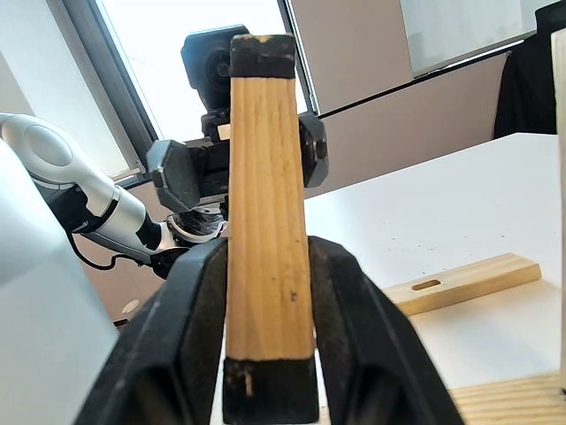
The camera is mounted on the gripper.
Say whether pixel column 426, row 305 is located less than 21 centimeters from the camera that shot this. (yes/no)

No

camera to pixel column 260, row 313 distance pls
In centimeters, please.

8.5 centimeters

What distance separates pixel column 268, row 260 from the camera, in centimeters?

9.1 centimeters

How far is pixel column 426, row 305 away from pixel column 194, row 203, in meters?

0.271 meters

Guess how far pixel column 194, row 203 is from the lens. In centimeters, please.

16.9 centimeters

